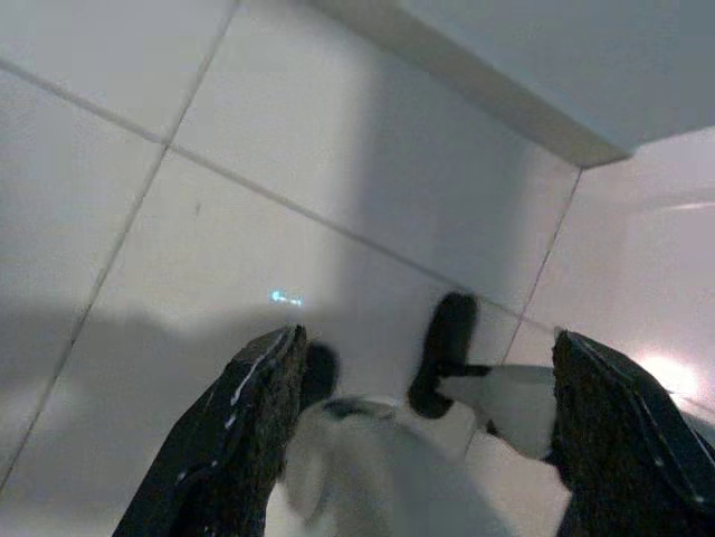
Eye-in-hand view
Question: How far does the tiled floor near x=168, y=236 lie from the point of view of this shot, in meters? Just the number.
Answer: 0.583

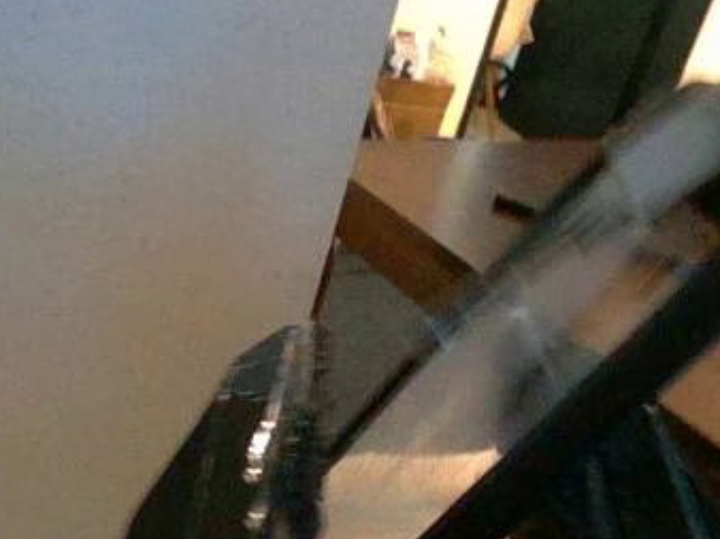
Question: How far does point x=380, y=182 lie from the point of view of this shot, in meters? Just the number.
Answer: 0.825

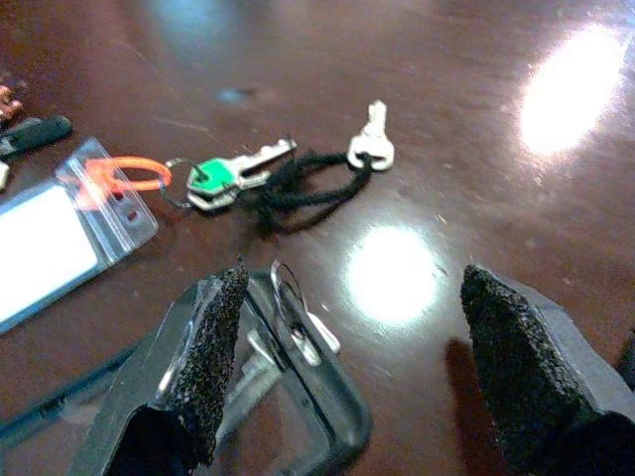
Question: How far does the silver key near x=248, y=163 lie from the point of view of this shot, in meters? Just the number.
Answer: 0.179

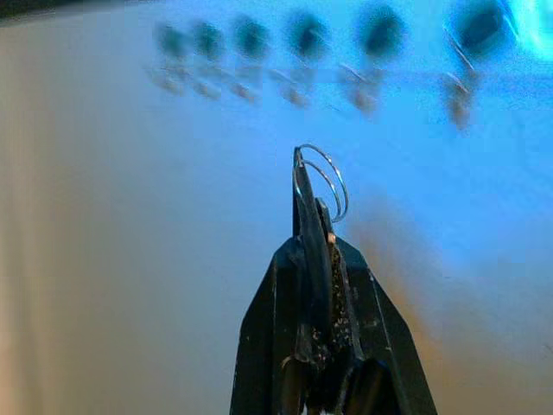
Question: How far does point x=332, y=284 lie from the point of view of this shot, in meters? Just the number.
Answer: 0.077

